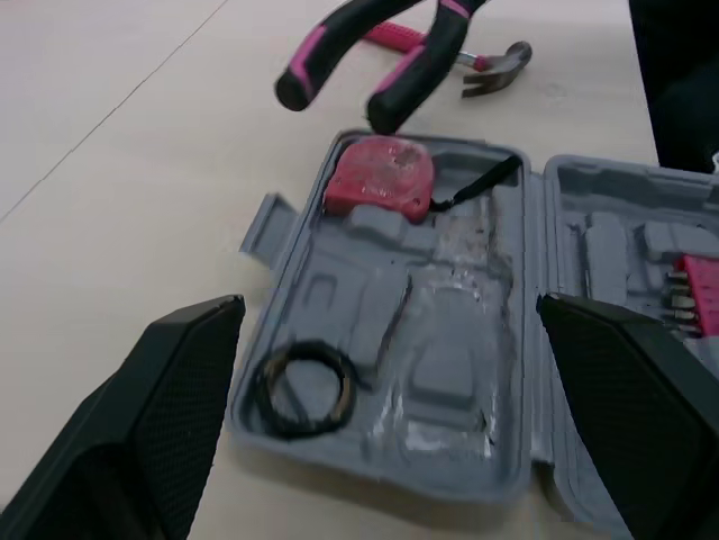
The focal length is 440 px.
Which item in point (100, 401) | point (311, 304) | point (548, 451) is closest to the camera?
point (100, 401)

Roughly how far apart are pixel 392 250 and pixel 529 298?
0.248ft

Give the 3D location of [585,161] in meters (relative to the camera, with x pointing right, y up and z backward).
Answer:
(0.134, 0.066, -0.251)

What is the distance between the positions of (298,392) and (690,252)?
206 mm

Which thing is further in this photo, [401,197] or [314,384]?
[401,197]

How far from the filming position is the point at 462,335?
21.5cm

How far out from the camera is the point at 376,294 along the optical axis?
0.223m

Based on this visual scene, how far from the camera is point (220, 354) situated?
8.7 centimetres

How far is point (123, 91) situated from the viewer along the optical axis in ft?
1.243

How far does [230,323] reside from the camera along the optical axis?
0.094m

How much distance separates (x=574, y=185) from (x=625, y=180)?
2.7 centimetres

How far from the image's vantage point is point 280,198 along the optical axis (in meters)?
0.234

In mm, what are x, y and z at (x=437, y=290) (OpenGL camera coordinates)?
(43, -9, -231)

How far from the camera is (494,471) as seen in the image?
17.8 centimetres

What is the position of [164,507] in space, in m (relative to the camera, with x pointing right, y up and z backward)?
(-0.028, -0.034, -0.063)

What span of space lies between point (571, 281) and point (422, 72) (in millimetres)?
125

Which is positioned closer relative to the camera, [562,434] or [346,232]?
[562,434]

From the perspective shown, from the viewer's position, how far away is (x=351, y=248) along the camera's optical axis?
0.245m

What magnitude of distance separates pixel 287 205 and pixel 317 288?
48mm

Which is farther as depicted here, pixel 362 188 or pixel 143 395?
pixel 362 188

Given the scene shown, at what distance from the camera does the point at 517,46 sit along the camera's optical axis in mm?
354

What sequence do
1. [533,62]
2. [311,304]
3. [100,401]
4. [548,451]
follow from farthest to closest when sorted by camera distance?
[533,62], [311,304], [548,451], [100,401]

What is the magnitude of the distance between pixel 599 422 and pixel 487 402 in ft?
0.402
